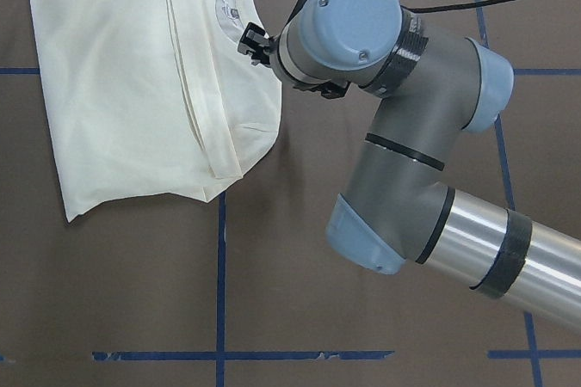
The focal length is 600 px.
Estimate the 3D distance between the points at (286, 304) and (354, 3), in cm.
44.2
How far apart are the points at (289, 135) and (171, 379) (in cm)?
36.2
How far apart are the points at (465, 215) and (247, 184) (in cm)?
36.7
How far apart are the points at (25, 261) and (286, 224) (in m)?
0.350
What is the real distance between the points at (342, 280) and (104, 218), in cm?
32.9
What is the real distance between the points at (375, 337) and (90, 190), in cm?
41.7
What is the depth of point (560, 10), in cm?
94.0
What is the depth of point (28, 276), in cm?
78.9
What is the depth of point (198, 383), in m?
0.745
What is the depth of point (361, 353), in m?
0.760
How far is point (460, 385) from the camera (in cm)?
74.7
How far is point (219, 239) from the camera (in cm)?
80.9
